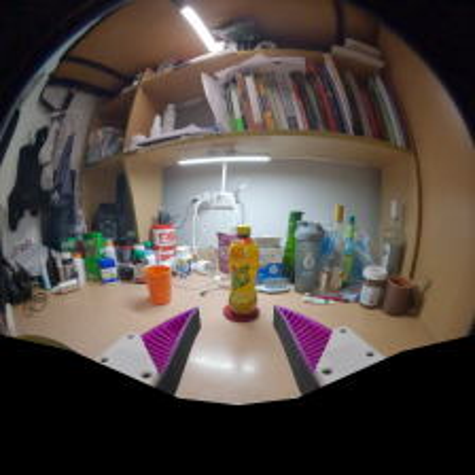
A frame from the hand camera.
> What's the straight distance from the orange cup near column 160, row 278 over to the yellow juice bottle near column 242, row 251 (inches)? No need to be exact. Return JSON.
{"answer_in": 9}
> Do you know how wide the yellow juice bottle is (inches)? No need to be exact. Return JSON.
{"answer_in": 2}
